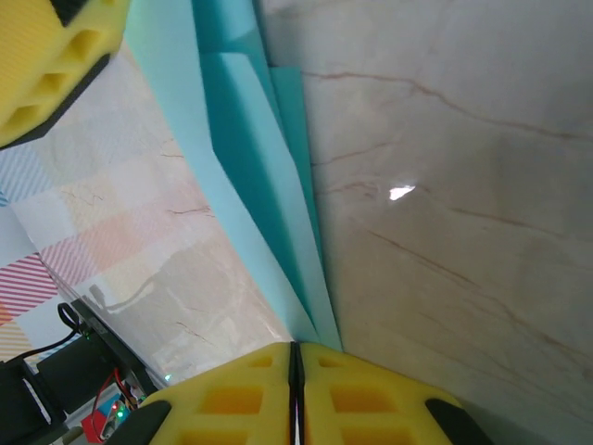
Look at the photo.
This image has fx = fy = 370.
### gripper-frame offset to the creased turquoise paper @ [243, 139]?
10 mm to the left, 57 mm up, 2 mm back.

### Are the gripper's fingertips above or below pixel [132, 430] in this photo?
Above.

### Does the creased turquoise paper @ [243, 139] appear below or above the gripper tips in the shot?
Above.

